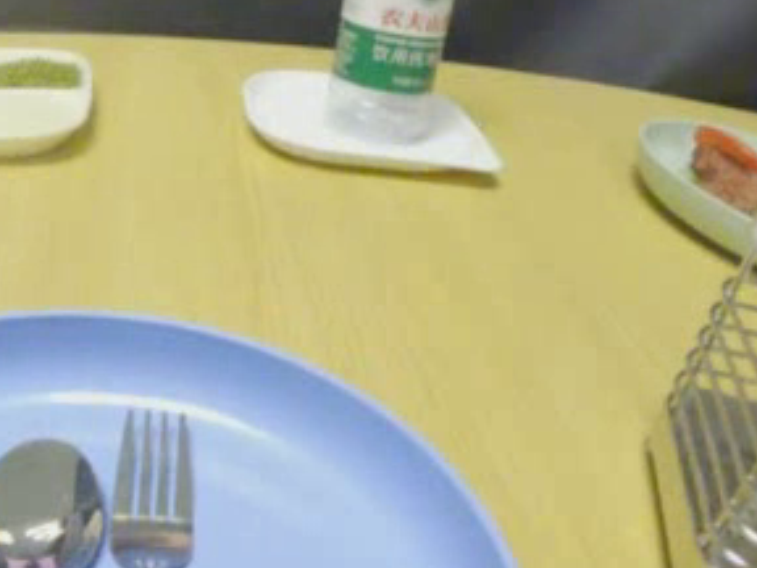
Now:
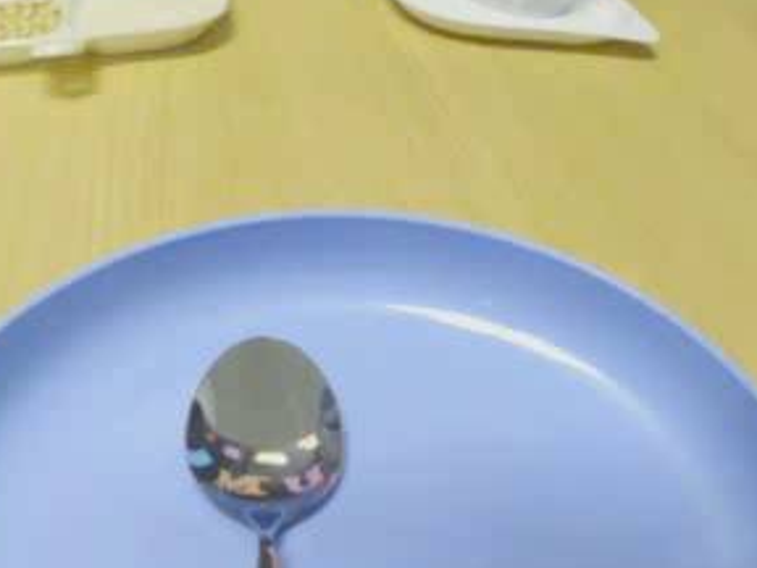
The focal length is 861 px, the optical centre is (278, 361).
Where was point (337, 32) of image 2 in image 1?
[188, 151]
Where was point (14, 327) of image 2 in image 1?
out of view
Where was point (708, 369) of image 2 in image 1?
[433, 477]
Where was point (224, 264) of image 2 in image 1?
[4, 356]
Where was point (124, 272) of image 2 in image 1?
out of view
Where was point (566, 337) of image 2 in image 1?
[308, 443]
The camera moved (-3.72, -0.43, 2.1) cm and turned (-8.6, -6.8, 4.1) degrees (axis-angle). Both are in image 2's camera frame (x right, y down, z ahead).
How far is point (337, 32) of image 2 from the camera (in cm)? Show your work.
Same point in image 1: (188, 151)
Lens distortion: too large to triangulate
Estimated depth ≈ 39.7 cm
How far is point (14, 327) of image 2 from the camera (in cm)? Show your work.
Same point in image 1: out of view, so can't triangulate
Estimated depth ≈ 19.4 cm
